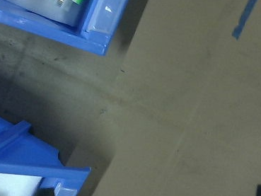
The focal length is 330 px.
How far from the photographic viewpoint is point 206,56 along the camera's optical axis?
430 millimetres

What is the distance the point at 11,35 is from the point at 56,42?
64mm

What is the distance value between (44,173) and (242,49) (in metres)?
0.29

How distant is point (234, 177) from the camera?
1.500 ft

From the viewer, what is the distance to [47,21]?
0.38 m

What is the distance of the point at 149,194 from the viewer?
47.1 centimetres

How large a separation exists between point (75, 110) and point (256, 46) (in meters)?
0.26

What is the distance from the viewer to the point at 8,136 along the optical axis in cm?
39.6

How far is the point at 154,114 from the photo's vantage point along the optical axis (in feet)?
1.48

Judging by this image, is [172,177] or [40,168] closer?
[40,168]

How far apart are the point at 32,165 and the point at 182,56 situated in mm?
229

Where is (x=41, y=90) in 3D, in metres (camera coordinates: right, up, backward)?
(-0.124, 0.010, -0.456)

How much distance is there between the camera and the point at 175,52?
17.00 inches

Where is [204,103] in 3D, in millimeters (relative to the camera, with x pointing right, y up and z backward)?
(100, -7, -442)

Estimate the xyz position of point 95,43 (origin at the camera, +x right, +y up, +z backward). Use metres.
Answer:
(-0.041, 0.064, -0.378)

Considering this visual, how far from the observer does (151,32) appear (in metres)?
0.43

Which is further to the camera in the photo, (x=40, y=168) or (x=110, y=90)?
(x=110, y=90)

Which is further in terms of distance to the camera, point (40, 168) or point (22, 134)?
point (22, 134)

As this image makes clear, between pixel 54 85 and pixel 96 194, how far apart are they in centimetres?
16.6

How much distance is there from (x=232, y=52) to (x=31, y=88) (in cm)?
27.7

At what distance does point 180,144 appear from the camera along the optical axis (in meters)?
0.46
